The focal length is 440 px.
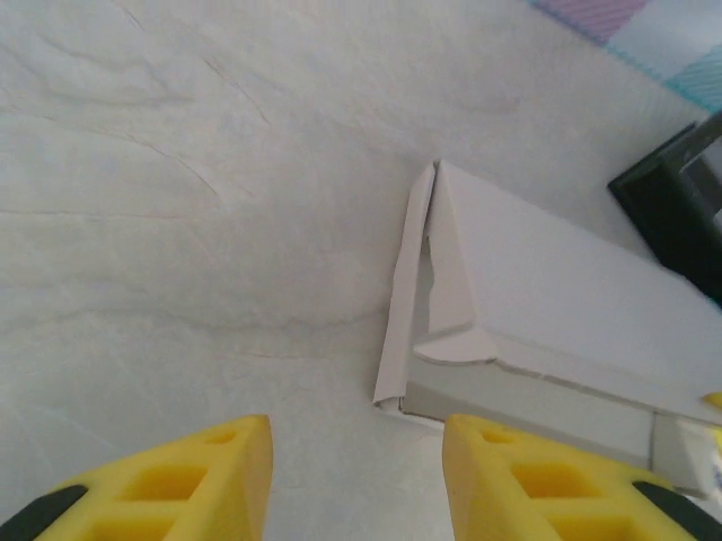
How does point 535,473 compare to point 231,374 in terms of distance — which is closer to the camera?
point 535,473

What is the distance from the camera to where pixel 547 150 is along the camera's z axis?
0.33 meters

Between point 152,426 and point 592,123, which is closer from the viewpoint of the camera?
point 152,426

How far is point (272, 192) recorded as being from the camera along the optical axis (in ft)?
0.76

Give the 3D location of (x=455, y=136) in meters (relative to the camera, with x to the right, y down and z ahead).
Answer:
(0.068, -0.091, 0.298)

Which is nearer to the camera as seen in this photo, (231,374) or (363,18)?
(231,374)

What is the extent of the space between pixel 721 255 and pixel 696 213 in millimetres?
34

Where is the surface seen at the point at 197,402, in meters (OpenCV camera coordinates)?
(-0.066, 0.055, 0.186)

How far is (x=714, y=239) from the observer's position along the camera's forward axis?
1.012 ft

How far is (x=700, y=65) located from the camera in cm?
44.2

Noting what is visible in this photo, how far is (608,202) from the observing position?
1.114ft

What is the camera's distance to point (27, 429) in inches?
6.37

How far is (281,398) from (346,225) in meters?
0.10

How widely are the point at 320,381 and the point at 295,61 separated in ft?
0.62

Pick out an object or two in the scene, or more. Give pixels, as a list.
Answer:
- paper box (553,306)

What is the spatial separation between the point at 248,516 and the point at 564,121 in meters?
0.37

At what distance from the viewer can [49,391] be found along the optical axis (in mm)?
168

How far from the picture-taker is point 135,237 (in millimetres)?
198
